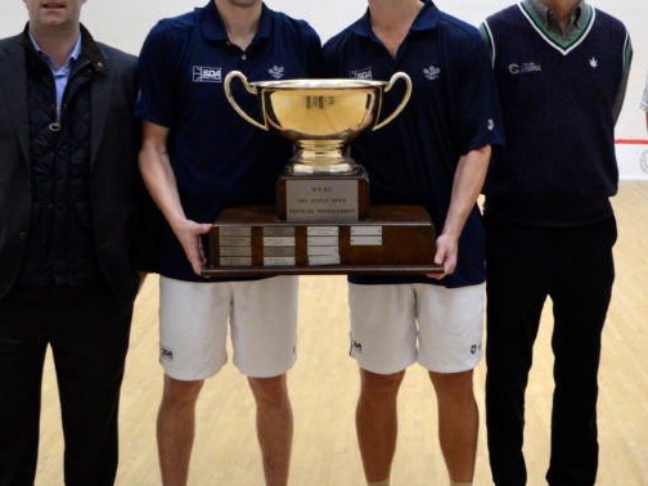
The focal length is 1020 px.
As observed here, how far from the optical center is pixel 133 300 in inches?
85.4

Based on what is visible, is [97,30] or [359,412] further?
[97,30]

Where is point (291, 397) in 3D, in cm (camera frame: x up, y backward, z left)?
(-51, -339, 10)

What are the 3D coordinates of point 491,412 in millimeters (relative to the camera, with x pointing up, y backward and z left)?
(-384, -2291, -380)

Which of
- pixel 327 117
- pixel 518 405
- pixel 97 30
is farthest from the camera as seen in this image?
pixel 97 30

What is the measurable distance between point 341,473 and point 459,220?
1.01 meters

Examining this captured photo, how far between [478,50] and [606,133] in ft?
1.15

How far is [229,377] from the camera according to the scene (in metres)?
3.56

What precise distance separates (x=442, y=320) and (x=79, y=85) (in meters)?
0.87

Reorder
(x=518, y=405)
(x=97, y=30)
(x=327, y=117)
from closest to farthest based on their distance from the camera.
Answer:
(x=327, y=117), (x=518, y=405), (x=97, y=30)

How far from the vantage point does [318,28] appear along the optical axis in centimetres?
781

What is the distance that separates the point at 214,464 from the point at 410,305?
3.02 feet

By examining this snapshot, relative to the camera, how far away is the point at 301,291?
486 cm

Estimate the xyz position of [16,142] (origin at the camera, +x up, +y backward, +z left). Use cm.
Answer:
(19, -202, 58)

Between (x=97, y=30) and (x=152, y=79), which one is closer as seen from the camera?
(x=152, y=79)

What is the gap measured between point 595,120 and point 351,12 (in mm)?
5940

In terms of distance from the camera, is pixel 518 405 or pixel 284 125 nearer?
pixel 284 125

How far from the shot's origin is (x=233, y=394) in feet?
11.2

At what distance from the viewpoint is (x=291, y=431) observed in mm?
2321

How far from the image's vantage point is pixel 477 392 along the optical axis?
3.34 meters

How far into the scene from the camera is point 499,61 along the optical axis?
7.02 ft

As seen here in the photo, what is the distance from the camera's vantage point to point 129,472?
279 centimetres

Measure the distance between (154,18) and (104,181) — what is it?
244 inches
